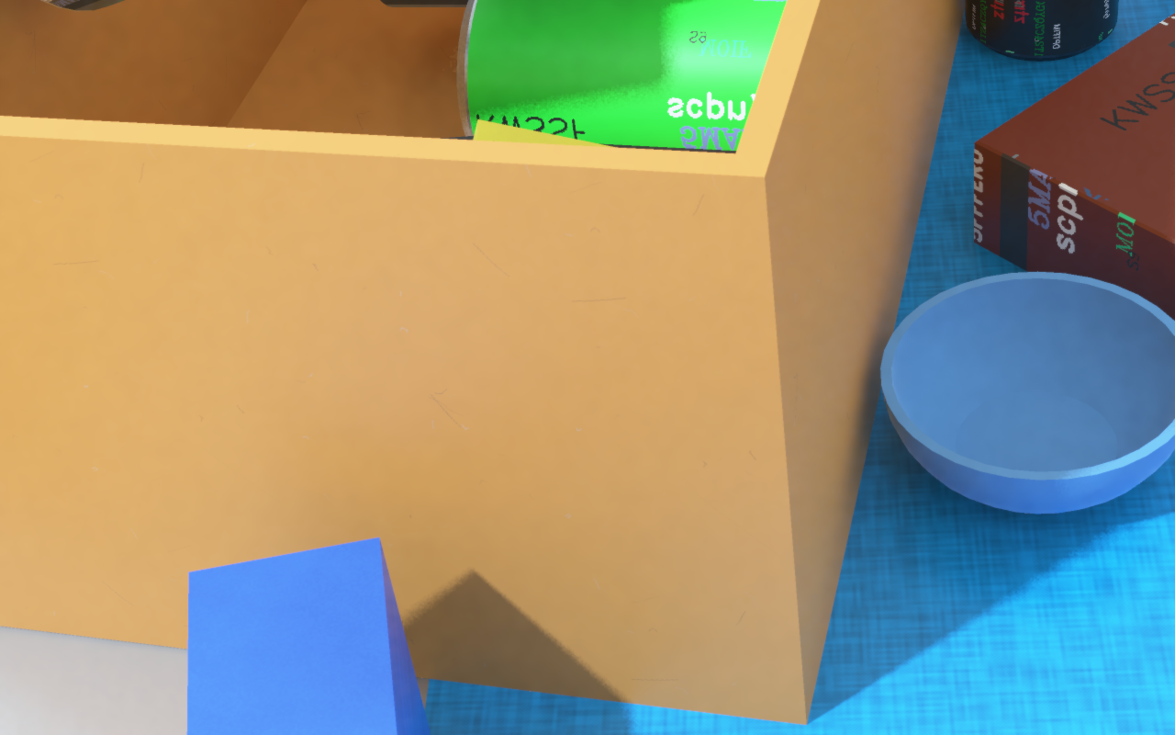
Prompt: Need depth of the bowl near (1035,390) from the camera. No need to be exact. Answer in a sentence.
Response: It's roughly 60 cm from the lens.

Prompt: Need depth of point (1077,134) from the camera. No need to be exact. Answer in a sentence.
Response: It's roughly 63 cm from the lens.

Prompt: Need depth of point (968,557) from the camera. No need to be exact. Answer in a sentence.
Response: It's roughly 56 cm from the lens.

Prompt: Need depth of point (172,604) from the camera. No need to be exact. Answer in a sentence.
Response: It's roughly 56 cm from the lens.

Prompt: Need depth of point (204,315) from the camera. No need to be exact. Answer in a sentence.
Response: It's roughly 48 cm from the lens.

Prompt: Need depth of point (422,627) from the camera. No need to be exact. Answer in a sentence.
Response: It's roughly 54 cm from the lens.

